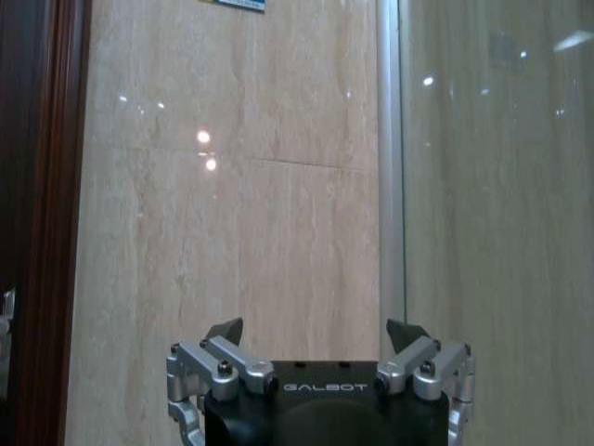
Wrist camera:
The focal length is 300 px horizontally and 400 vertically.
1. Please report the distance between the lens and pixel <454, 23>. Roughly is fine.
25 inches
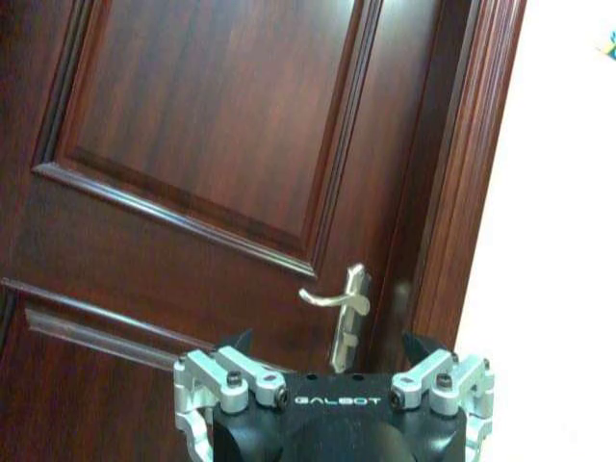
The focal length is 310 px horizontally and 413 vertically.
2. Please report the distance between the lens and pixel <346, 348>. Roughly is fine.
21 inches
